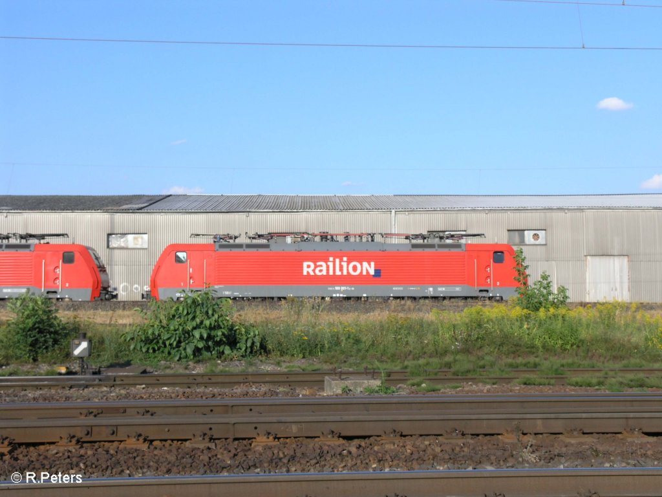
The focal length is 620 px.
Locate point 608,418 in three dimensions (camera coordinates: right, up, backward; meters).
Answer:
(3.56, -2.18, -7.91)

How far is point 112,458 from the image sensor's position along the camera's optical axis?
6832 mm

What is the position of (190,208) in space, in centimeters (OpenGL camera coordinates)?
(-868, 245, -3809)

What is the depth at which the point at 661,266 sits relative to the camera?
36.8m

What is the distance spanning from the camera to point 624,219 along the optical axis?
3678cm

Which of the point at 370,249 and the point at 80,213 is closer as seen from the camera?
the point at 370,249

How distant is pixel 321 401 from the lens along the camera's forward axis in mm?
8969

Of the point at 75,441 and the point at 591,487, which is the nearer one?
the point at 591,487

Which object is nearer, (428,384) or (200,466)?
(200,466)

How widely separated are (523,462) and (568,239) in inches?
1273

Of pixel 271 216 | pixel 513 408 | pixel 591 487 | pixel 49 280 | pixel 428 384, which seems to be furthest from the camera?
pixel 271 216

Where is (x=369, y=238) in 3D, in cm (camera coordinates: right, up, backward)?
(207, 54, -3312)

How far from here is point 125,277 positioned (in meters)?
36.7

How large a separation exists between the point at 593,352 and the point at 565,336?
0.74 m

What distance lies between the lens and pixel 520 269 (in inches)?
703

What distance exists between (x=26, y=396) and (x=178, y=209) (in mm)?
27823

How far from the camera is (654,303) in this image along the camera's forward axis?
32.5 m

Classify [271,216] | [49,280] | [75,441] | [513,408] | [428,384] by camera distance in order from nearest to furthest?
[75,441]
[513,408]
[428,384]
[49,280]
[271,216]

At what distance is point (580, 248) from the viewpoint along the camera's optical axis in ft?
120

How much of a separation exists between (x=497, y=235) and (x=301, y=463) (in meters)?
31.9

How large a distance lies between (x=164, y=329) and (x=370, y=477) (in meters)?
10.0

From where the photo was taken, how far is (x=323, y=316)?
21188mm

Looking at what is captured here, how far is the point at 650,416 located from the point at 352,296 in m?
20.9
